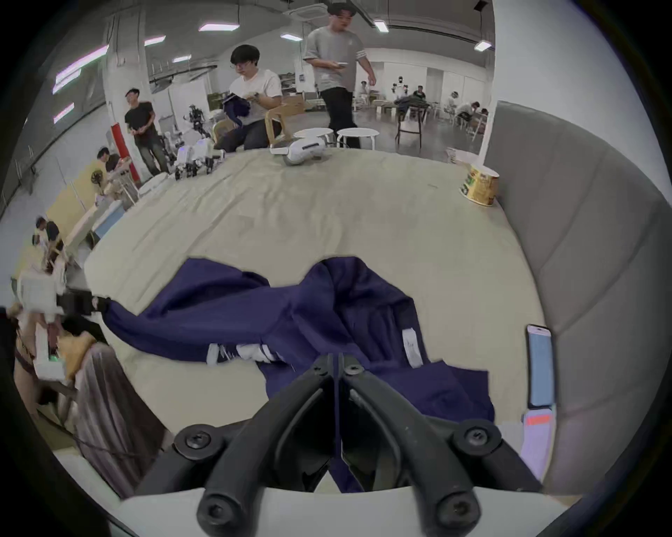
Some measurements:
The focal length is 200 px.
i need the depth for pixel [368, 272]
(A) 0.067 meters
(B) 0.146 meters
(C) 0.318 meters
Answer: C
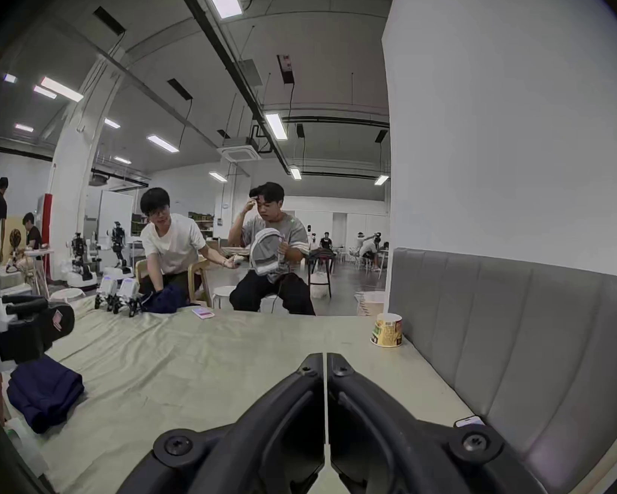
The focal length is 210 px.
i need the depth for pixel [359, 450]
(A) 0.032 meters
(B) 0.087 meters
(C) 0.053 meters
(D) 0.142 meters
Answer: C
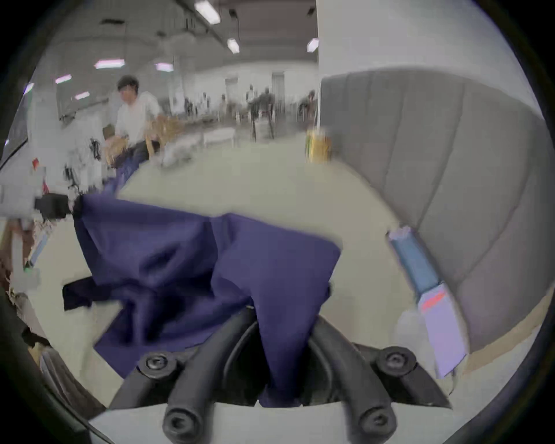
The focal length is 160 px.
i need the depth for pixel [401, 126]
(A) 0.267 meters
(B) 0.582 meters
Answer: A
